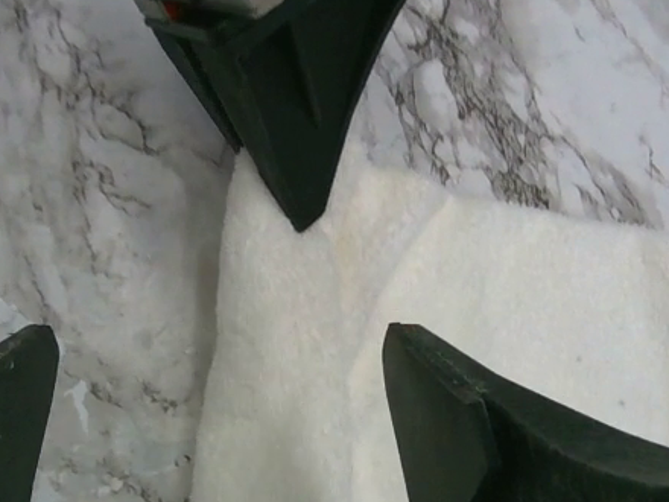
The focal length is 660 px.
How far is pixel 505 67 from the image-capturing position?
1.156ft

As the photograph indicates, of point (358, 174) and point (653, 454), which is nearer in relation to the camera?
point (653, 454)

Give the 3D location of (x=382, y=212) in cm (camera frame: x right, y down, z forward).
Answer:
(1.8, -1.6, 26.9)

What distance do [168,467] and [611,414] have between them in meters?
0.194

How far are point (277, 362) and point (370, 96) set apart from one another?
144 mm

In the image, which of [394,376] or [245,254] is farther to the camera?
[245,254]

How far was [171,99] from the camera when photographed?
0.276 meters

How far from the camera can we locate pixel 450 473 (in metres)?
0.107

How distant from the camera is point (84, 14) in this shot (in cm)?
27.3

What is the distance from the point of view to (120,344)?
23.7 centimetres

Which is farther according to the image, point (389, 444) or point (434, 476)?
point (389, 444)

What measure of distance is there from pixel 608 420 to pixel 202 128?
21.6 centimetres

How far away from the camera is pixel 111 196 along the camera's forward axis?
0.253 meters

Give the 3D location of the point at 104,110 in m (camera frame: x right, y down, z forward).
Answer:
(-0.095, -0.058, 0.263)

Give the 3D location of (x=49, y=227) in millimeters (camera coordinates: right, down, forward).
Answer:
(-109, -9, 240)

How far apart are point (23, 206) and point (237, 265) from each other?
0.287 ft

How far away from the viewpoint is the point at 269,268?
23.3cm

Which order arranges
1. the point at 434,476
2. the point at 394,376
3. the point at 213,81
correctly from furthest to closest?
the point at 213,81 > the point at 394,376 > the point at 434,476

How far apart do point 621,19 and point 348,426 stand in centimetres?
29.6

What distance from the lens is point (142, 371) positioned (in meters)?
0.237

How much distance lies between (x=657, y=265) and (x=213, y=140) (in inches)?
8.59

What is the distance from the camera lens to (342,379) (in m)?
0.243

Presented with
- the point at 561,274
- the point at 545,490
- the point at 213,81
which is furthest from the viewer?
the point at 561,274
